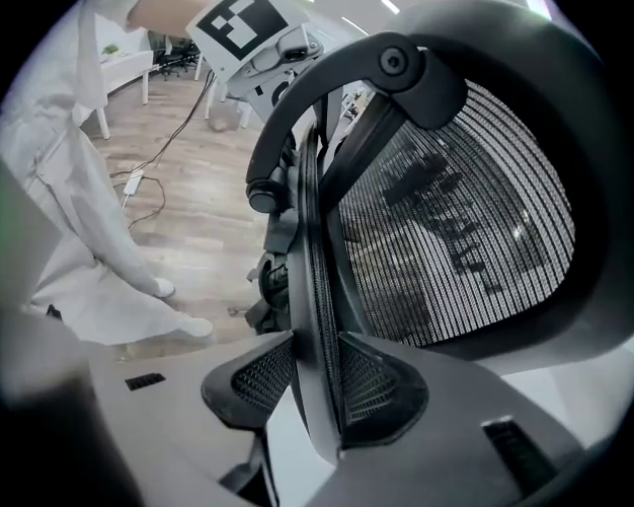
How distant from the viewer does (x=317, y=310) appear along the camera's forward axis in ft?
0.339

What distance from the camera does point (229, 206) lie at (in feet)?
3.402

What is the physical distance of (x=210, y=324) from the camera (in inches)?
28.32

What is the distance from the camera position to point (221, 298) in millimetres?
807

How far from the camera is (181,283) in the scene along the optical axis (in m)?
0.708

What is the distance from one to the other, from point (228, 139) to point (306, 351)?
1.939 metres

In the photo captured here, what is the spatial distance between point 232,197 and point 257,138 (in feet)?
3.254

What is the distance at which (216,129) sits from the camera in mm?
1193

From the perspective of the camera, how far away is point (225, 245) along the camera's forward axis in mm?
928

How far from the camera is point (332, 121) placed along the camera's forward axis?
0.156m

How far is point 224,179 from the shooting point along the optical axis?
1.083m

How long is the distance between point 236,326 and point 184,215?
2.640 ft

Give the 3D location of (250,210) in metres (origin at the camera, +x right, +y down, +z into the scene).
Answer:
(-0.520, -0.339, 1.122)

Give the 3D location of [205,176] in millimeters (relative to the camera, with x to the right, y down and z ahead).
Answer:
(-896, -617, 993)

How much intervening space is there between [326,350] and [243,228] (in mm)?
1117

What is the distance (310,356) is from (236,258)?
999 millimetres

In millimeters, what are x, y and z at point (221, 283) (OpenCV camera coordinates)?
(-585, 182, 838)

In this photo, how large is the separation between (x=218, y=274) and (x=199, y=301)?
0.201 meters
